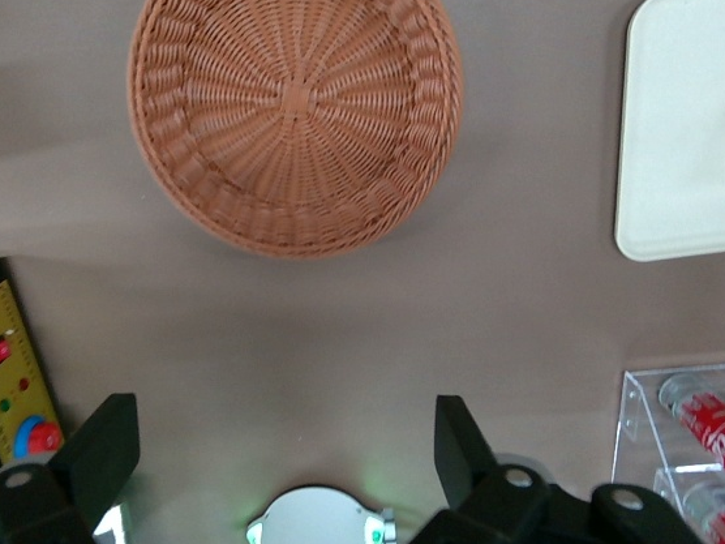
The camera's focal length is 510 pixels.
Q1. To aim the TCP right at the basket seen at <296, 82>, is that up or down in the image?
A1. Move the hand up.

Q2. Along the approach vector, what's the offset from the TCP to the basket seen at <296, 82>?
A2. 34.1 cm forward.

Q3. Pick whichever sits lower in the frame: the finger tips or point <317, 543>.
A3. In the frame, point <317, 543> appears lower than the finger tips.

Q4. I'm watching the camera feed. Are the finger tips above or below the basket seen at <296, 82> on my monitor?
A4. The finger tips appear below the basket seen at <296, 82> in the picture.

